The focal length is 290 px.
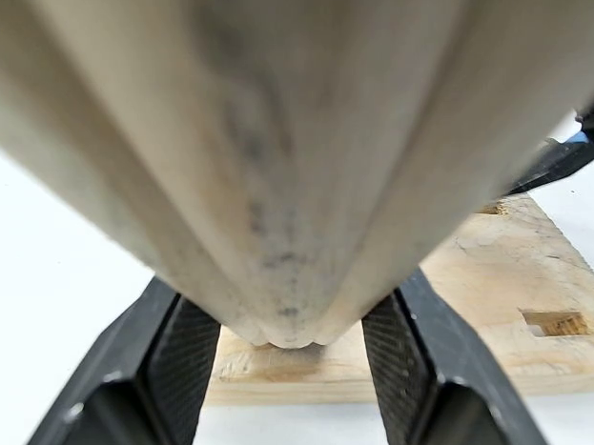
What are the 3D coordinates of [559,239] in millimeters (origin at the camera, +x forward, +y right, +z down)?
(182, 166, 11)

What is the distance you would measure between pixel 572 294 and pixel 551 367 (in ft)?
0.175

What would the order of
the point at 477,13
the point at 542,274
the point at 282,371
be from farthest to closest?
the point at 542,274, the point at 282,371, the point at 477,13

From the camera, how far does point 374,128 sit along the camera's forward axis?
45 mm

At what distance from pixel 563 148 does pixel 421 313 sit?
0.525 ft

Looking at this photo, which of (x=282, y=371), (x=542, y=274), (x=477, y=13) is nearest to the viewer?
(x=477, y=13)

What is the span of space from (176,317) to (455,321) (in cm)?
5.9

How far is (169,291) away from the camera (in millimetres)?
65

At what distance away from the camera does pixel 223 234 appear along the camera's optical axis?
0.182 ft

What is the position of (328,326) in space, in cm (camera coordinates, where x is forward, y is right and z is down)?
(7.6, 0.8, 2.8)

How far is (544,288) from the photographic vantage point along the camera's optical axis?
15.1 cm

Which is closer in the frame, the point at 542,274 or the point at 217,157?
the point at 217,157

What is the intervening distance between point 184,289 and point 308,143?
41 millimetres

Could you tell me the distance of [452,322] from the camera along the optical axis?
0.059 m

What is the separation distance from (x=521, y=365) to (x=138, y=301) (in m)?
0.146

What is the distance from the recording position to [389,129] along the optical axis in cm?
4.5

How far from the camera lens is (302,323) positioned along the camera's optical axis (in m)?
0.072

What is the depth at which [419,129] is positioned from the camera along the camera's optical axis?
0.148ft

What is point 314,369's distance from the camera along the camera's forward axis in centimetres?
10.3

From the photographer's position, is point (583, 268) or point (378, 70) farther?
point (583, 268)

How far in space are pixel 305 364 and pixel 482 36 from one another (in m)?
0.103

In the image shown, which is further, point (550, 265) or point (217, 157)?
point (550, 265)

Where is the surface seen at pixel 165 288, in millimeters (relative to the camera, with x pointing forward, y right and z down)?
(66, -30, 15)
